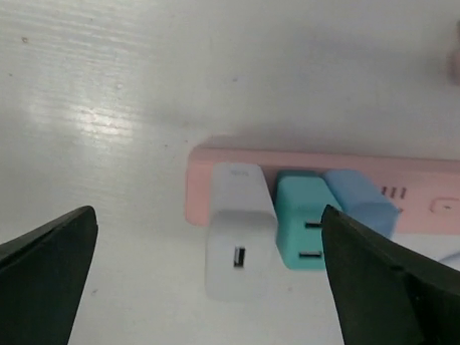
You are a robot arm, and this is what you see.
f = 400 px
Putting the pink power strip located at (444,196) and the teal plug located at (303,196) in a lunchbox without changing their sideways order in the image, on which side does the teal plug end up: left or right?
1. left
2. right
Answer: 1
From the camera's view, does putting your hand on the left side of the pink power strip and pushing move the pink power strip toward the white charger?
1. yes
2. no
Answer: 2
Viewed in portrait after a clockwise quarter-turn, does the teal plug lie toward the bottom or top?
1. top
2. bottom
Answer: 2
